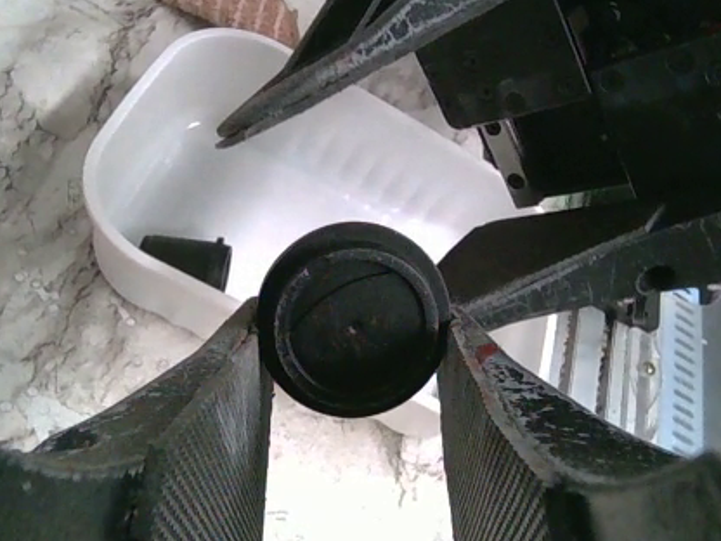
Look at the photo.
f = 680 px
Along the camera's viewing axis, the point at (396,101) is 0.494 m out.
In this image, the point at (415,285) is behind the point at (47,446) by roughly 0.047 m.
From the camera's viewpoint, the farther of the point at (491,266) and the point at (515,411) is the point at (491,266).
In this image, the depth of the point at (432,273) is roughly 0.126 m.
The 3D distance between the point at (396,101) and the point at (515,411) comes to 0.430 m.
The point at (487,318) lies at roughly 0.172 m from the camera.
